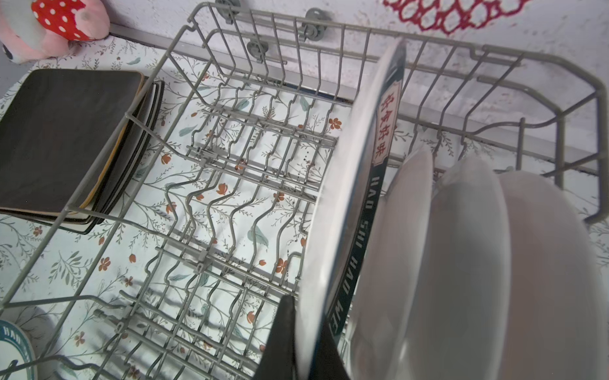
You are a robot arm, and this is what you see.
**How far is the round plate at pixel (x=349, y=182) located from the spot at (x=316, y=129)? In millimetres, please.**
about 255 millimetres

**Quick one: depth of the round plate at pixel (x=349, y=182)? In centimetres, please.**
about 6.6 centimetres

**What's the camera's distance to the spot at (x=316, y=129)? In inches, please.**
about 12.1 inches

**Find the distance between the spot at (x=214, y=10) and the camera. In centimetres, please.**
about 33.1 centimetres

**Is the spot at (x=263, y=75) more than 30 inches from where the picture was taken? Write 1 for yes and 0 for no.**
0

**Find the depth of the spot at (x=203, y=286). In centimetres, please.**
about 26.3 centimetres

